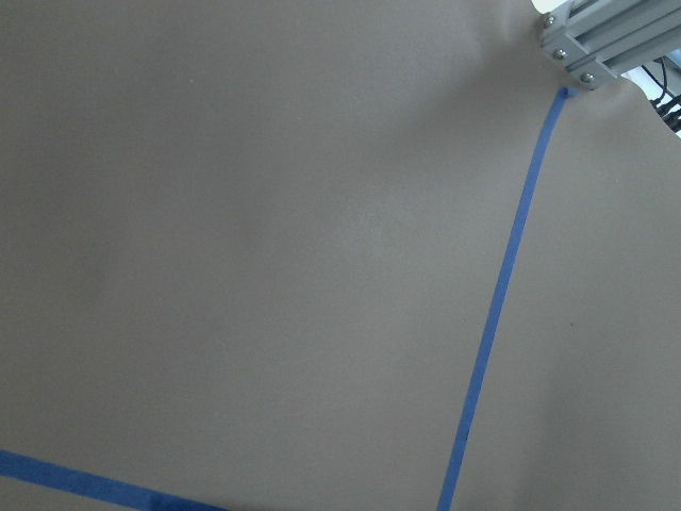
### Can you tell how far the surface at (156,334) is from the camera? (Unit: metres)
0.25 m

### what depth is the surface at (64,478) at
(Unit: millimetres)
225 mm

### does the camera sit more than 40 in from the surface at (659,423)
no

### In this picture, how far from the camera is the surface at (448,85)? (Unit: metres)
0.34 m

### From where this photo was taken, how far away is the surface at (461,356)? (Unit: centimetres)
33 cm

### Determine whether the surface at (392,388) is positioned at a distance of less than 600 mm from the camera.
yes

